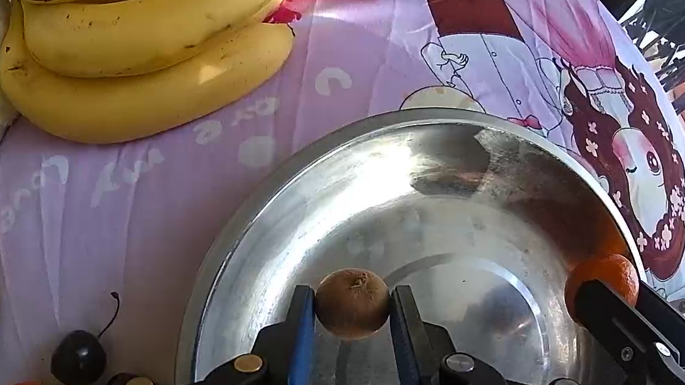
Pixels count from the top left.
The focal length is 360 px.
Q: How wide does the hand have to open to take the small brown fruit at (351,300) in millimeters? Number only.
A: 24
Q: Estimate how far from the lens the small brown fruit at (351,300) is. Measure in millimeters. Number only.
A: 112
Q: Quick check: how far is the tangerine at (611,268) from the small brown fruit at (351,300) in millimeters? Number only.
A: 113
